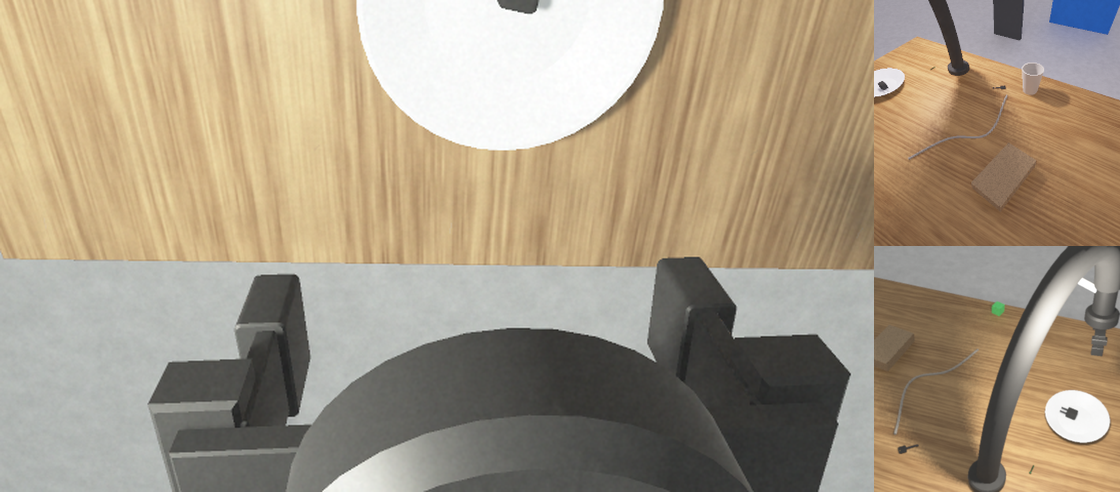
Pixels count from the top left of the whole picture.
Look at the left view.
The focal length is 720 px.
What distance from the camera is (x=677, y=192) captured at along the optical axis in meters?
0.495

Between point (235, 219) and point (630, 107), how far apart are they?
282 mm

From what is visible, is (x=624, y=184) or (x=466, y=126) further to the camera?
(x=624, y=184)

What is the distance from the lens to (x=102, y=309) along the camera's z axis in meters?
1.461

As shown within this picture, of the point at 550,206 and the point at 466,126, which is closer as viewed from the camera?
the point at 466,126

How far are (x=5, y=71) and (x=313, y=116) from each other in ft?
0.636

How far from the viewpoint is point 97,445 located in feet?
5.549

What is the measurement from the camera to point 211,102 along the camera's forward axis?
0.462 meters

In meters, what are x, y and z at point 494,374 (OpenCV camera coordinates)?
(0.007, 0.015, 0.086)

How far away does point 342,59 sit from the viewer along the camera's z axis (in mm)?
446

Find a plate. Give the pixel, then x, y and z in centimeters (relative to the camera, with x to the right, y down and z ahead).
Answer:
(507, 65), at (4.3, -11.2, 44.2)

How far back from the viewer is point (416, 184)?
49.4 centimetres

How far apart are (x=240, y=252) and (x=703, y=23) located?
0.347 meters

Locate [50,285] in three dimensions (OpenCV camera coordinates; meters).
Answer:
(-0.772, 0.078, 1.428)

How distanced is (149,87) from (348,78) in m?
0.128

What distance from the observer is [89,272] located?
1.410 meters

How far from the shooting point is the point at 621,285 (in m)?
1.410

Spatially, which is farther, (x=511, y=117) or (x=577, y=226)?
(x=577, y=226)
